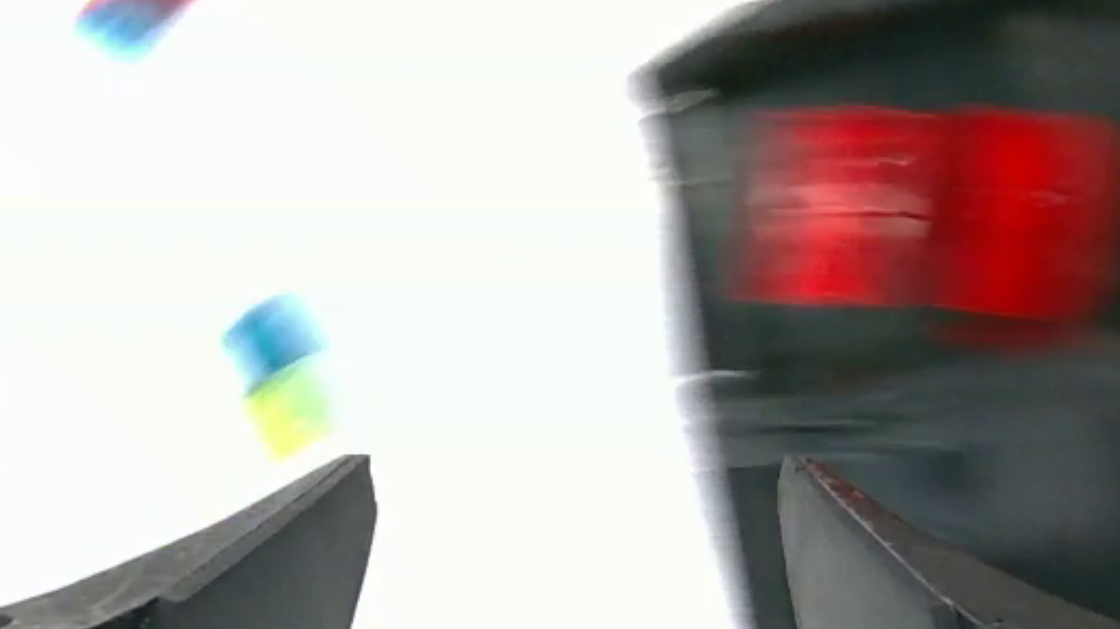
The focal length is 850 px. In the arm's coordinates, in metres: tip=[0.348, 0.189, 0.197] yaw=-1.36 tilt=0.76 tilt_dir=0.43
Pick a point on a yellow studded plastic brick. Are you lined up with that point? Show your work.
Yellow studded plastic brick: at (289, 406)
Where the gripper would land if it went straight down: (693, 356)
Gap right in the image ≈ -0.163 m
Gap up in the image ≈ -0.023 m
Image right, in the arm's axes = (cos(yaw), sin(yaw)) = (cos(-1.36), sin(-1.36)) = (0.209, -0.978)
Image up, in the arm's axes = (-sin(yaw), cos(yaw)) = (0.978, 0.209)
Move = gap right * image right + gap up * image up = -0.163 * (0.209, -0.978) + (-0.023) * (0.978, 0.209) = (-0.057, 0.155) m
Goal = tip + move = (0.348, 0.189) + (-0.057, 0.155) = (0.291, 0.344) m
Distance to move = sqrt((-0.057)^2 + 0.155^2) = 0.165 m
Lined up (within 0.02 m)? 0.165 >= 0.02, so no
